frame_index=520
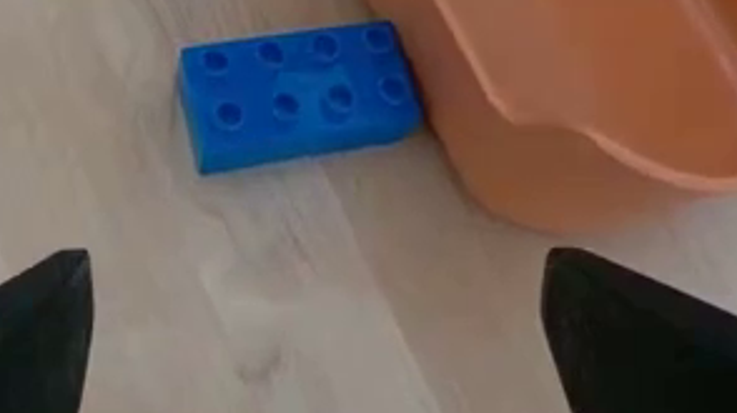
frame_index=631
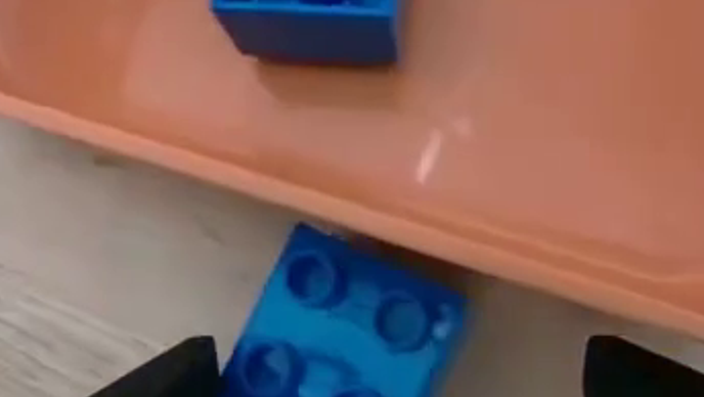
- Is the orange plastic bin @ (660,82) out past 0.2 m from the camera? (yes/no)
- no
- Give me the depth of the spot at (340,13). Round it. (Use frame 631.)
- 0.11 m
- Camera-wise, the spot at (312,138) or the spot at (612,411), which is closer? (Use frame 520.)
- the spot at (612,411)
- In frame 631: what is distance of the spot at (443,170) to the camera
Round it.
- 0.12 m
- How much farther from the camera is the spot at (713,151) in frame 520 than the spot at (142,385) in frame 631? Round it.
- 0.19 m
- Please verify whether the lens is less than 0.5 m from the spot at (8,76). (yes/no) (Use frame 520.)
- yes
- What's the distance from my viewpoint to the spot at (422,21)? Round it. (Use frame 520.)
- 0.22 m
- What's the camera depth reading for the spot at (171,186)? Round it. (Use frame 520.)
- 0.22 m
